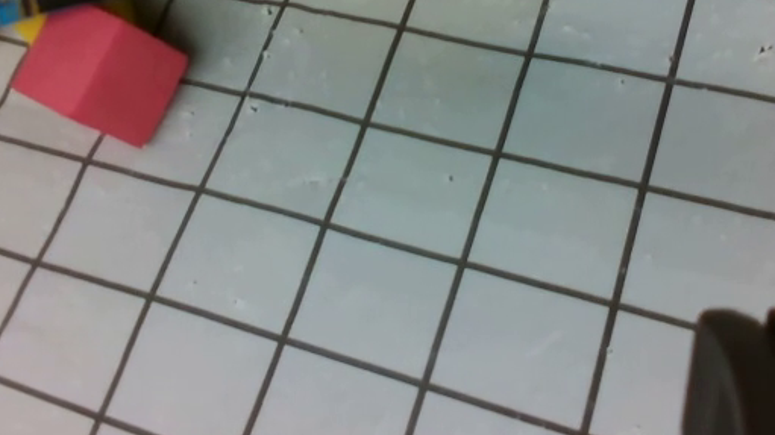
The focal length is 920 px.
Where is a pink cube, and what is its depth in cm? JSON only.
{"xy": [93, 67], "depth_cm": 29.4}
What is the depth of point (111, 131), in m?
0.305
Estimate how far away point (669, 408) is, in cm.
25.8
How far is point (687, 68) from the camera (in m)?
0.302
